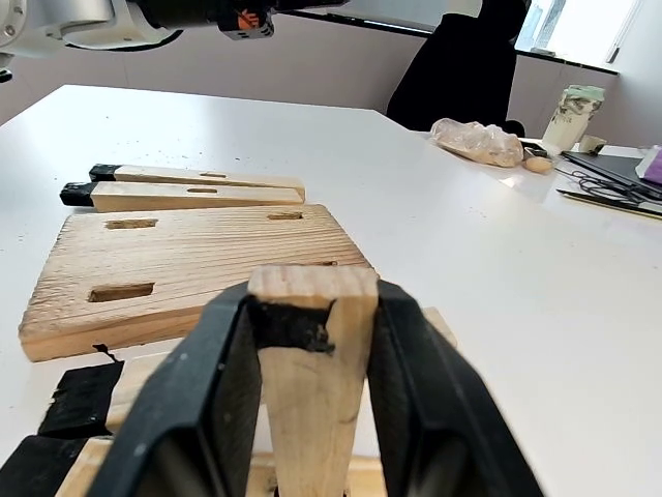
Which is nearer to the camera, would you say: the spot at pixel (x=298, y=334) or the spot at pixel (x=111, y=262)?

the spot at pixel (x=298, y=334)

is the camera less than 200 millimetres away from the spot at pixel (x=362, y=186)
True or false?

false

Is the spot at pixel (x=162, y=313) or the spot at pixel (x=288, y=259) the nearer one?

the spot at pixel (x=162, y=313)

